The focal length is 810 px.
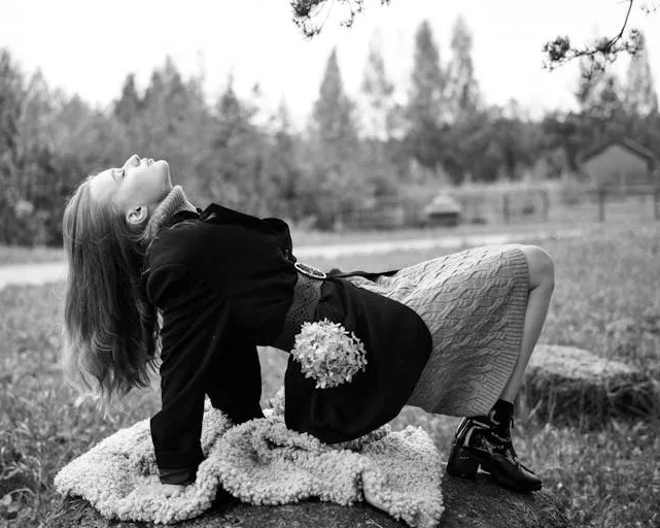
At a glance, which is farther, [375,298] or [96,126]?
[96,126]

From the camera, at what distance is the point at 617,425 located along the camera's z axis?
4623 mm

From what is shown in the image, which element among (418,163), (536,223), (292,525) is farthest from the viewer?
(418,163)

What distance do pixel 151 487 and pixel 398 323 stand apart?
80 cm

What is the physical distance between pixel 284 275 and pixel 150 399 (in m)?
2.60

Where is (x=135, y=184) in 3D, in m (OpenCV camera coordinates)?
(-0.57, -0.23, 2.35)

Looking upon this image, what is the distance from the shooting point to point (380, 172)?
20.1 m

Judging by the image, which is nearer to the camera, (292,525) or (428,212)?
(292,525)

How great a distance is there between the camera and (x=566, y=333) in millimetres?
6464

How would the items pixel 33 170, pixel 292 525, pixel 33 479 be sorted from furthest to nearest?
pixel 33 170
pixel 33 479
pixel 292 525

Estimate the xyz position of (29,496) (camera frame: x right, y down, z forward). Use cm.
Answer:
(-132, 102, 353)

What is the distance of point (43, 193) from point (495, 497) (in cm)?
1232

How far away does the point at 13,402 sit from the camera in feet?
14.6

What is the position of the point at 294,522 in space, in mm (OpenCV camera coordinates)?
(-87, 640, 2020)

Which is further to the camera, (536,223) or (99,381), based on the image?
(536,223)

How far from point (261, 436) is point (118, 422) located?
2.19 metres

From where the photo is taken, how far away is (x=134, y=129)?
49.2 ft

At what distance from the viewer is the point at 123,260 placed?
2.39 meters

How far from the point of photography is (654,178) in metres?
18.2

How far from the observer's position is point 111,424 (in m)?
4.18

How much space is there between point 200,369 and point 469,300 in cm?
78

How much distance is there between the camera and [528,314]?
7.72 ft

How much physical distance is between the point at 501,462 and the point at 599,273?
7115 mm
